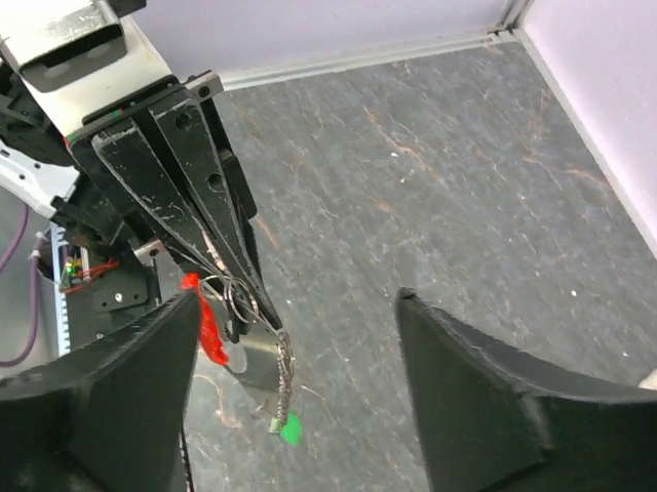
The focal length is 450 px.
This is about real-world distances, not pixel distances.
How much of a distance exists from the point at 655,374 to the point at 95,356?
0.699 m

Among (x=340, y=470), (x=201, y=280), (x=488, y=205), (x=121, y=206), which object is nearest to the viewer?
(x=121, y=206)

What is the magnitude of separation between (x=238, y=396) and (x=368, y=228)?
288 mm

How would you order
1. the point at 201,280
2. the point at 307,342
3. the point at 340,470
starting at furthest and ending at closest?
1. the point at 307,342
2. the point at 340,470
3. the point at 201,280

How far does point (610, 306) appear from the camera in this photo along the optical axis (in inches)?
25.01

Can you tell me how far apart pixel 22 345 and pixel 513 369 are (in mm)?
611

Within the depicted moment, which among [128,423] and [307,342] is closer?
[128,423]

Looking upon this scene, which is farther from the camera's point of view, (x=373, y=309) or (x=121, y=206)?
(x=373, y=309)

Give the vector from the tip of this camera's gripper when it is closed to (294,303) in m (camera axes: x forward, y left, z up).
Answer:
(0.437, 0.036, -0.059)

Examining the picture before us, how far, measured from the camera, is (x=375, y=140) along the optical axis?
704 mm

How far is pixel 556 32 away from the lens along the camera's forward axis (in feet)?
2.593

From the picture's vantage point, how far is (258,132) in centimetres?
68.7

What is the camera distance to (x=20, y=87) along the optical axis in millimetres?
289

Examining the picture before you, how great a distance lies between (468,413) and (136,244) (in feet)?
0.760

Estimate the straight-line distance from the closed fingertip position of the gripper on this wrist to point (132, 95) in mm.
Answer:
130

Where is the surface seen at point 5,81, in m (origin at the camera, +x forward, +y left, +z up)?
(0.293, 0.224, 0.114)

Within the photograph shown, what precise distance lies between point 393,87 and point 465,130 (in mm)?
139

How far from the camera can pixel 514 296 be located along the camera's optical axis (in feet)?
2.051

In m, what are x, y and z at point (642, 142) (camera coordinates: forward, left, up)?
(0.693, -0.472, 0.155)

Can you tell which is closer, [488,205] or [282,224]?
[282,224]

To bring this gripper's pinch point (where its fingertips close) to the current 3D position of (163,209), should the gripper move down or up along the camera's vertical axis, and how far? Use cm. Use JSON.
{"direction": "up", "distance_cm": 3.5}

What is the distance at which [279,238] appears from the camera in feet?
2.035

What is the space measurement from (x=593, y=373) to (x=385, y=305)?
28.3 centimetres

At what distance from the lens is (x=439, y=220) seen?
66.0 centimetres

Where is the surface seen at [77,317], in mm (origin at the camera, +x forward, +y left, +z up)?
(541, 318, -90)

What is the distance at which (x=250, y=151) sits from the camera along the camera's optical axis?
67.2 centimetres

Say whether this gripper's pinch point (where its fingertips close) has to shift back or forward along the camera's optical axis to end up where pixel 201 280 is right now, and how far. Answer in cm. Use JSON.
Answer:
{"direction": "forward", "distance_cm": 9.2}
